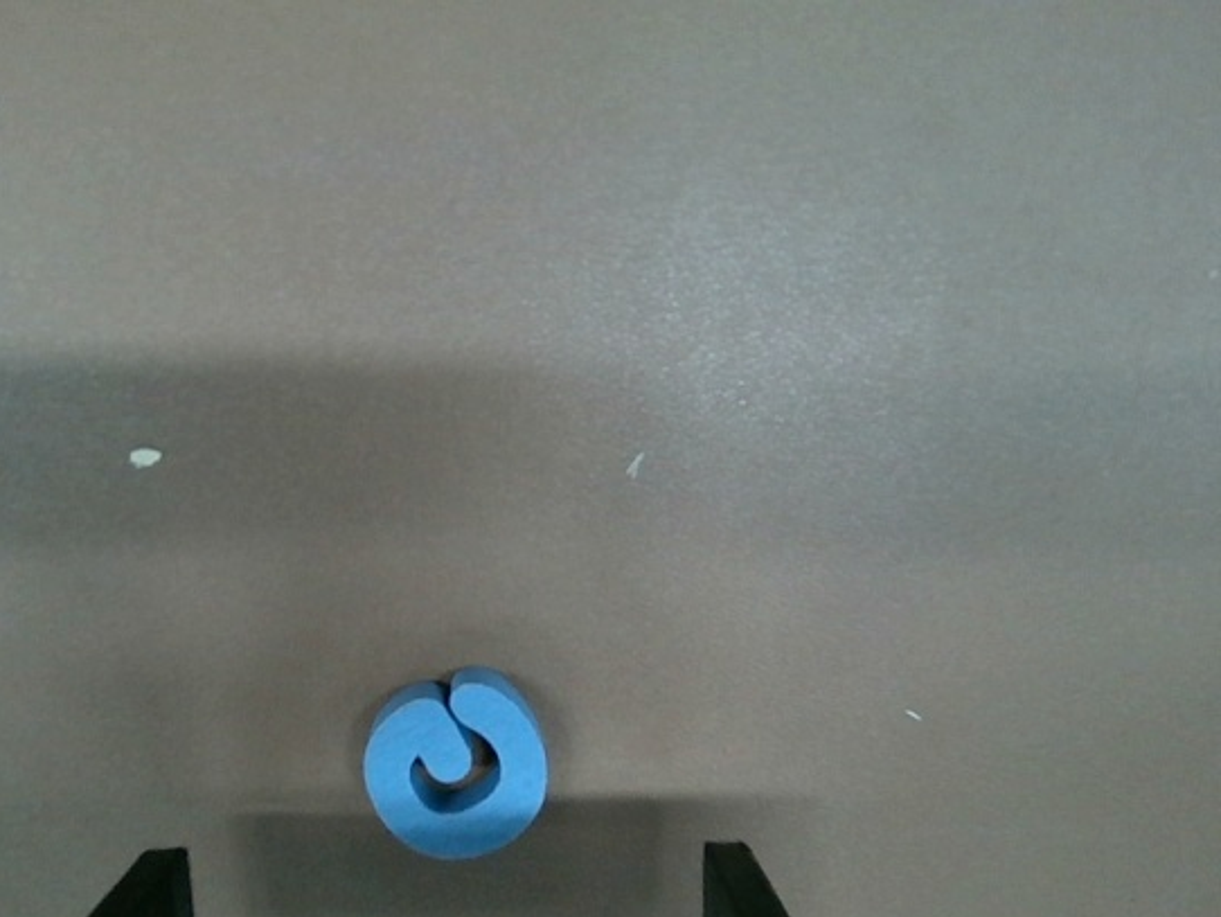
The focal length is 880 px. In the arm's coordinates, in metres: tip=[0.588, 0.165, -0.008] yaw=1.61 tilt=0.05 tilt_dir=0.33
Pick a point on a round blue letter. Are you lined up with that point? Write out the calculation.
Round blue letter: at (456, 764)
Where the gripper would land: (447, 861)
Gap right in the image ≈ 0.003 m
Gap up in the image ≈ 0.024 m
Image right, in the arm's axes = (cos(yaw), sin(yaw)) = (cos(1.61), sin(1.61)) = (-0.039, 0.999)
Image up, in the arm's axes = (-sin(yaw), cos(yaw)) = (-0.999, -0.039)
Move = gap right * image right + gap up * image up = 0.003 * (-0.039, 0.999) + 0.024 * (-0.999, -0.039) = (-0.024, 0.002) m
New position = tip + move = (0.588, 0.165) + (-0.024, 0.002) = (0.564, 0.167) m
Length of the move = sqrt((-0.024)^2 + 0.002^2) = 0.024 m
Lined up (within 0.02 m)? 0.024 >= 0.02, so no
